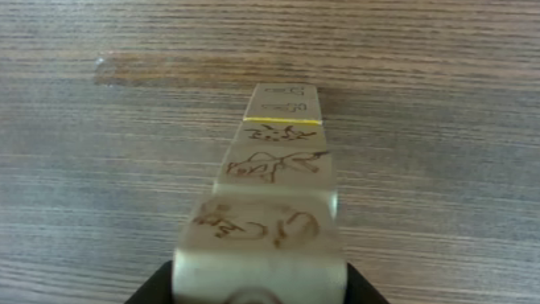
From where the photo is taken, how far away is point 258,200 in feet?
0.321

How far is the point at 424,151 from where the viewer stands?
0.733 ft

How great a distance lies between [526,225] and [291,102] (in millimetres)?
152

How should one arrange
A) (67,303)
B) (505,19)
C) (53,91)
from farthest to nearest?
1. (67,303)
2. (53,91)
3. (505,19)

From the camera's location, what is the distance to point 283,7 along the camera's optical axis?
7.89 inches

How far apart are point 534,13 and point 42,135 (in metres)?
0.257

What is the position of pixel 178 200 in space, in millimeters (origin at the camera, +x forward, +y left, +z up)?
(245, 52, -27)

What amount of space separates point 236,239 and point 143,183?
0.172 meters

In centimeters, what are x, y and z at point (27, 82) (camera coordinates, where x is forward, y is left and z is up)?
(22.4, 13.1, 3.7)

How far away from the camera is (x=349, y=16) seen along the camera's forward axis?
0.200m

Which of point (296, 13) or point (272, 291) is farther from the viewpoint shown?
point (296, 13)

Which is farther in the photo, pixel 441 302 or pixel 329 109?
pixel 441 302

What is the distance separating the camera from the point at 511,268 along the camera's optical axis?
0.246m

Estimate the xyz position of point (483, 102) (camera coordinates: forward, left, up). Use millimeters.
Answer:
(211, -105, 25)

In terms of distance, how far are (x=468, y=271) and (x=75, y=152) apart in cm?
23.1

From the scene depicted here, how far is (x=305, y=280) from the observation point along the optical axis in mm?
78

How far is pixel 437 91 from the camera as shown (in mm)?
211

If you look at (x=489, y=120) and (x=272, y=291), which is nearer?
(x=272, y=291)

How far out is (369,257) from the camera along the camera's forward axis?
25.0cm

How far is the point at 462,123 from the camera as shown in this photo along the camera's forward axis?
21.6cm

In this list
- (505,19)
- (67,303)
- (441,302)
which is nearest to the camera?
(505,19)

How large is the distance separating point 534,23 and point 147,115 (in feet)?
0.636

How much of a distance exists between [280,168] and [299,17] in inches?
4.38
